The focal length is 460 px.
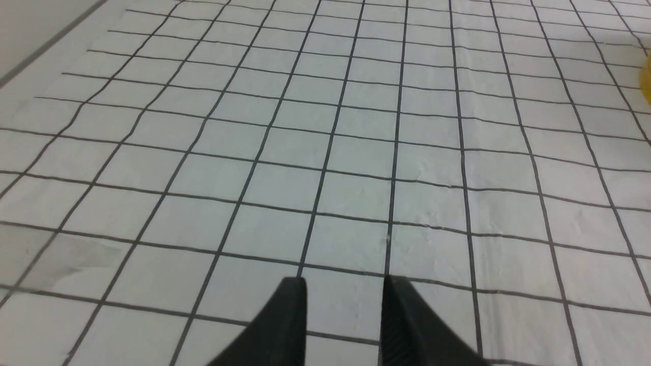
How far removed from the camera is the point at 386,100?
0.381 meters

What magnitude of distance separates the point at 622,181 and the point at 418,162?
143mm

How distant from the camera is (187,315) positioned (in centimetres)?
23.3

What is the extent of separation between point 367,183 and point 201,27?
0.266 metres

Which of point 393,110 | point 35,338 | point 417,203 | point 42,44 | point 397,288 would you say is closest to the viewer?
point 397,288

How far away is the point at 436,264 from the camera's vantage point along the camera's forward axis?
26.4 cm

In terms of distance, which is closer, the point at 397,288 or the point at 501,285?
the point at 397,288

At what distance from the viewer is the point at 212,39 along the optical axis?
0.443m

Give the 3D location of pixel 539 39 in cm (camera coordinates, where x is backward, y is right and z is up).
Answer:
(-47.6, 21.7, 15.4)

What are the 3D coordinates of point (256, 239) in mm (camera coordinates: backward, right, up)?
(-270, -43, -30)

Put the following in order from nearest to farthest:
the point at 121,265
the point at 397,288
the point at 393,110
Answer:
1. the point at 397,288
2. the point at 121,265
3. the point at 393,110

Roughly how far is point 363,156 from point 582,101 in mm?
211

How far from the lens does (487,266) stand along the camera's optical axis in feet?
0.870

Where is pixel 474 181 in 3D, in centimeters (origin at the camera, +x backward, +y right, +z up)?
(-31.6, 10.0, 0.5)

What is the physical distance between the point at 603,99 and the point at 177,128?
0.357 meters

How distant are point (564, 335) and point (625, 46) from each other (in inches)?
14.77

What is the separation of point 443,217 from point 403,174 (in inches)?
1.72

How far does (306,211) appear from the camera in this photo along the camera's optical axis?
0.944ft

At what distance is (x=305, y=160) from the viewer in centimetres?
32.3

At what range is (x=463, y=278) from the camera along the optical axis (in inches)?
10.16

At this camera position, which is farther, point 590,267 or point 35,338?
point 590,267

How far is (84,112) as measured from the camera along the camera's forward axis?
350 mm

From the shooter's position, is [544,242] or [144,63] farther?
[144,63]
